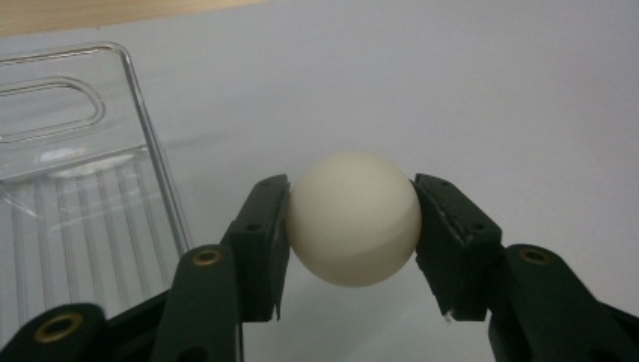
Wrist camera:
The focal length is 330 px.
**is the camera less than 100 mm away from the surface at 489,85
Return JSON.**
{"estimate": false}

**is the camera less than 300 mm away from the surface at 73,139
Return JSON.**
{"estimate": true}

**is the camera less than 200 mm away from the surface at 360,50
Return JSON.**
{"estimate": false}

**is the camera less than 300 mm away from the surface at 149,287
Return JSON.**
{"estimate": true}

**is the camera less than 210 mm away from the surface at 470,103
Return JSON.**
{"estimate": false}

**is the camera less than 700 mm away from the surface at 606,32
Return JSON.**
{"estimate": true}

